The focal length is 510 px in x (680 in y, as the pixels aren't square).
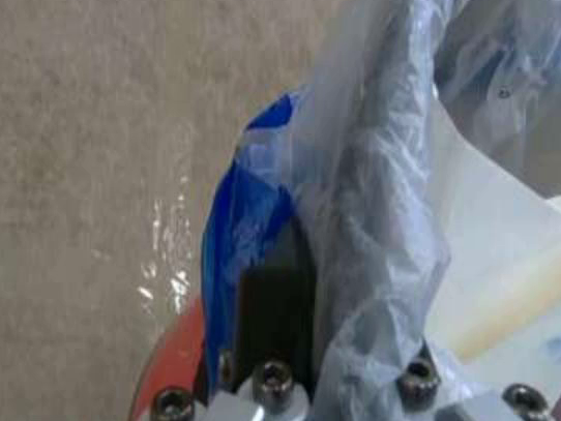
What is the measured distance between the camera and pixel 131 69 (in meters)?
0.562

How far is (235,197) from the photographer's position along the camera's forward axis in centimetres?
13.9

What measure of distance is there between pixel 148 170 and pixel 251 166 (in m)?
0.411

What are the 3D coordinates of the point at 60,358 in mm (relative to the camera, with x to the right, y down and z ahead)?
(-186, 94, 419)

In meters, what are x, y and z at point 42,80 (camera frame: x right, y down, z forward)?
(-0.236, -0.097, 0.503)

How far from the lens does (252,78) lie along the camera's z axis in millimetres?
652

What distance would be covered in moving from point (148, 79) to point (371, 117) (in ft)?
1.648

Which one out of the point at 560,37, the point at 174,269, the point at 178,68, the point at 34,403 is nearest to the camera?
the point at 560,37

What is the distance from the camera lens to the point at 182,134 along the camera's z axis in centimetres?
56.5

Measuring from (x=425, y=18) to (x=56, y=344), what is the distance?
401mm

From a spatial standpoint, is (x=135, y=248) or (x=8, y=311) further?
(x=135, y=248)

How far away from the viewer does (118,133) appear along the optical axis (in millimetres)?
526

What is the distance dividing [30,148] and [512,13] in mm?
439

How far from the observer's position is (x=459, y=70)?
0.162 meters

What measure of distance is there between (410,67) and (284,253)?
0.138 ft

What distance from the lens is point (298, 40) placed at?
2.371ft

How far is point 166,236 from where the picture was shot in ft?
1.676

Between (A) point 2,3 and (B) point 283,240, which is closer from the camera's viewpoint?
(B) point 283,240

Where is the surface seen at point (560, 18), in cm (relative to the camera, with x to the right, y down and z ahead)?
(8.4, -4.3, 15.7)

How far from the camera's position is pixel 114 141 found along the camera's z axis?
1.705 feet

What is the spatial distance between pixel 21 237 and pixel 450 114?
1.286 ft

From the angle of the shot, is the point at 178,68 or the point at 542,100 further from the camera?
the point at 178,68

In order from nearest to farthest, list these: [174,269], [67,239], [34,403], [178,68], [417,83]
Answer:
[417,83], [34,403], [67,239], [174,269], [178,68]
